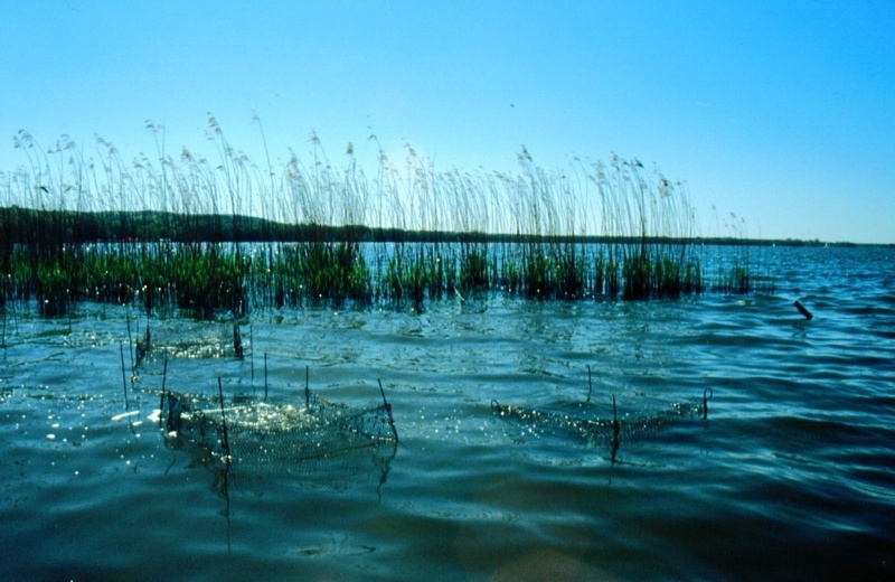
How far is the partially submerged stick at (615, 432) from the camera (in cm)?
352.8
